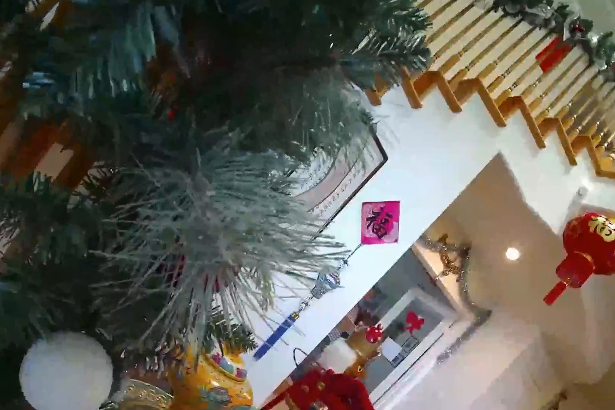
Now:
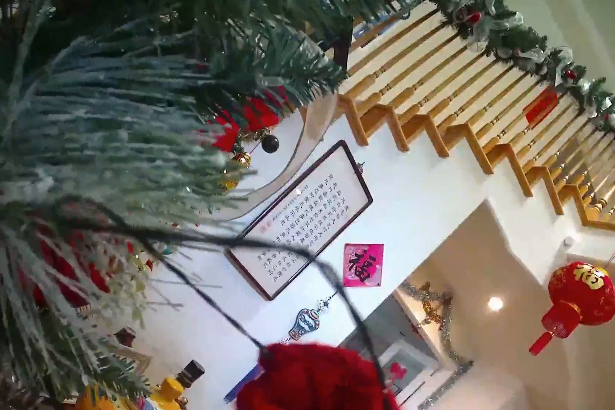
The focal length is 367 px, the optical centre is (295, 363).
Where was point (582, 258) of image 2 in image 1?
[596, 209]
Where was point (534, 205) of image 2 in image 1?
[548, 156]
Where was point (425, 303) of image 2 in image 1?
[443, 255]
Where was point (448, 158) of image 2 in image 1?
[461, 113]
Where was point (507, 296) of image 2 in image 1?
[523, 246]
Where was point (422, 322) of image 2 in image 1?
[439, 274]
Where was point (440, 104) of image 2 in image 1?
[451, 60]
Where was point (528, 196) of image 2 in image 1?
[541, 147]
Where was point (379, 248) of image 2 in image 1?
[395, 204]
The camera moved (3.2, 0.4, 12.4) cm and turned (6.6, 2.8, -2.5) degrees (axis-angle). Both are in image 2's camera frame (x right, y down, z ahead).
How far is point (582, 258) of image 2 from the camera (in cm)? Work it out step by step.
Same point in image 1: (596, 209)
Lens distortion: too large to triangulate
Depth ≈ 211.5 cm
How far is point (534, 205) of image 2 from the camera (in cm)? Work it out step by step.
Same point in image 1: (548, 156)
Lens distortion: too large to triangulate
Depth ≈ 209.2 cm
